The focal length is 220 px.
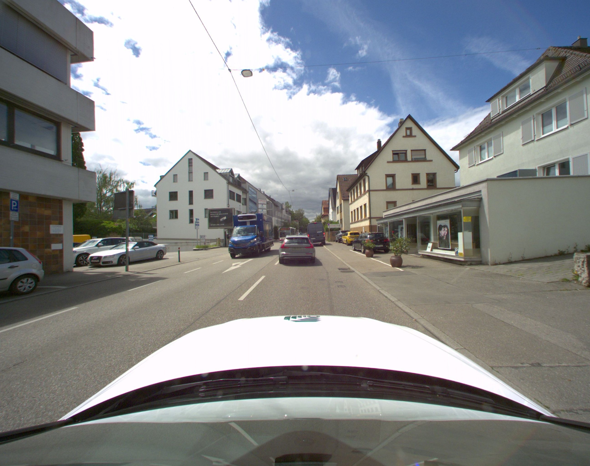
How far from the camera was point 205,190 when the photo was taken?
38051mm

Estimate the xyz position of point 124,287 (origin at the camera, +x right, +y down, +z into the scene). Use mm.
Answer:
(-5549, 1746, 7005)

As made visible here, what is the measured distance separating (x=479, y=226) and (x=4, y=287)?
1505 cm

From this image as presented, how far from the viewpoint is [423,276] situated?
23.3 ft

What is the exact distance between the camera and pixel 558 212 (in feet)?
25.9

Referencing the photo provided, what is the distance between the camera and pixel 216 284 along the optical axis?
6.80 m

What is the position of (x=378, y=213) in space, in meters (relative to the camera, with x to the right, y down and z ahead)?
(8.40, -1.87, 23.27)

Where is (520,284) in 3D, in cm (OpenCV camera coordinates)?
(552, 130, 551)

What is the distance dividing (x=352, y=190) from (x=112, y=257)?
89.3 ft

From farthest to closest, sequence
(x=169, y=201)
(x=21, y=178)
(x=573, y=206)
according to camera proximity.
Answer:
(x=169, y=201)
(x=21, y=178)
(x=573, y=206)

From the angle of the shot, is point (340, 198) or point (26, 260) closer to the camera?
point (26, 260)

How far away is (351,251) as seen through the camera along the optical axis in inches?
661

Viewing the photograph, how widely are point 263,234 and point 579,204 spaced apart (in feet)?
49.4

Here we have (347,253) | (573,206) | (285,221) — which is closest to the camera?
(573,206)

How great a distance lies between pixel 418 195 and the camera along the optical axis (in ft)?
76.0

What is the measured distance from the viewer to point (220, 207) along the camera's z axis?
3750cm

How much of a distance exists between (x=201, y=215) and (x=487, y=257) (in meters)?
38.1

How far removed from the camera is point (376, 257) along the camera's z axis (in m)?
12.6

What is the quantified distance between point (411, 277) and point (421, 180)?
65.3 feet

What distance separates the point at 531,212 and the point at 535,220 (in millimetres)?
311

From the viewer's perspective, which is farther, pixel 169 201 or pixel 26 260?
pixel 169 201

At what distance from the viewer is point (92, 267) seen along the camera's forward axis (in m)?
12.1

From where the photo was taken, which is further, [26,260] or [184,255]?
[184,255]
